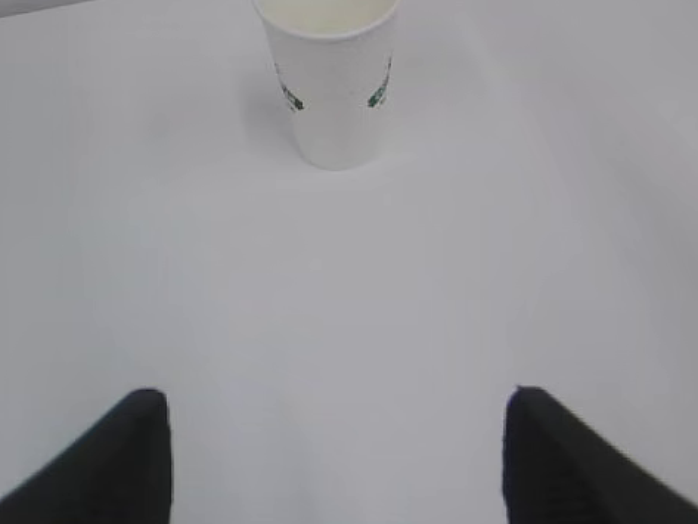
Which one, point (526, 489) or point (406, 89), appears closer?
point (526, 489)

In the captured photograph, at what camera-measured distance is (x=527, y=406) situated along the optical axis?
0.107m

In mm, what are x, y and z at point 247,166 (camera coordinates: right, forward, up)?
(-69, 490, 65)

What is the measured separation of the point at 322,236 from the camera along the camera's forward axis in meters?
0.450

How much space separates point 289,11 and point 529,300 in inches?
8.92

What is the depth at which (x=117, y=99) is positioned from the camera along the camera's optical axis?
53.7cm

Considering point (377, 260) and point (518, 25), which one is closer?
point (377, 260)

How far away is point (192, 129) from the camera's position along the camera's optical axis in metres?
0.514

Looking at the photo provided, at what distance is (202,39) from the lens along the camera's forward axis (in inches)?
22.69

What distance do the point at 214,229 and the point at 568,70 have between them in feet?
0.920

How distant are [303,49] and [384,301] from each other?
14.8 cm

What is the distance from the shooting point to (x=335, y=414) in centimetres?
37.7

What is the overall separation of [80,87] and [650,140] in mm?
409

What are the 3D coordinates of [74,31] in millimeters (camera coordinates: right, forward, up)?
(-226, 591, 190)

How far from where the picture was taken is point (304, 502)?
1.150 ft

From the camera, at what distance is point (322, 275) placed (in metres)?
0.432
